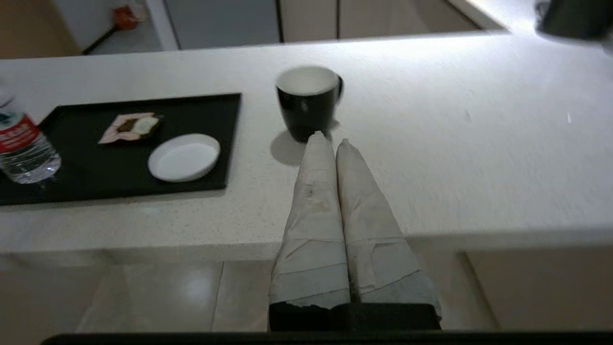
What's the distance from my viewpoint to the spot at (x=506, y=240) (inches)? Around 14.7 in.
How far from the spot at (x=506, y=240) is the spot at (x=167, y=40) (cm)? My estimate is 200.0 cm.
